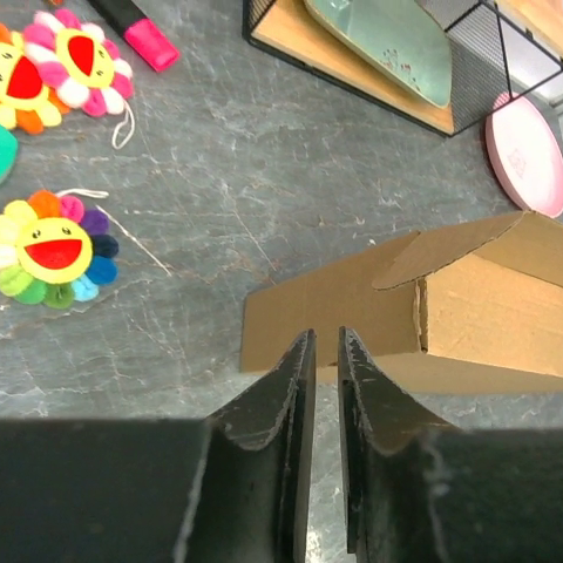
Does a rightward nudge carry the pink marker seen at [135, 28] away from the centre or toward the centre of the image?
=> Toward the centre
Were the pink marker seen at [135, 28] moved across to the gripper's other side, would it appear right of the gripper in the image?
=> Yes
